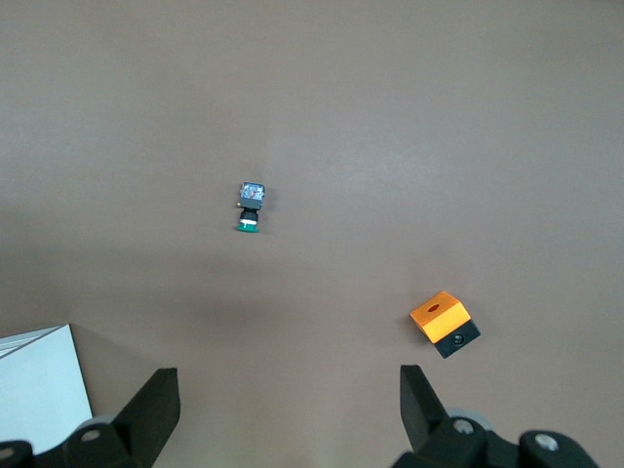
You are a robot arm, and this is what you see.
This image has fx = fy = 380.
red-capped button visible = No
